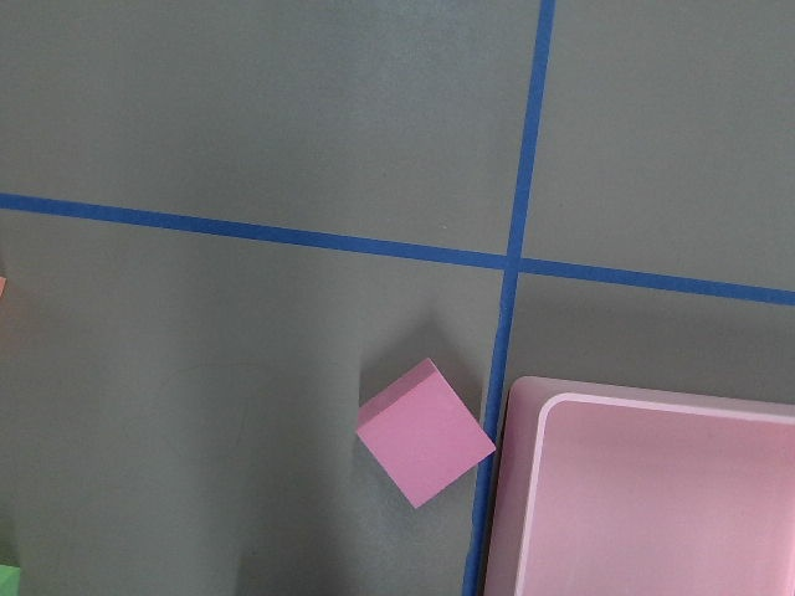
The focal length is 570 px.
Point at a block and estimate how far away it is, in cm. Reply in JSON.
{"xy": [417, 428], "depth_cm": 33.8}
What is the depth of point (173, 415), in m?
0.394
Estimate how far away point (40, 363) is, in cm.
39.0
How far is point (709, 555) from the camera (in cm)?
40.9
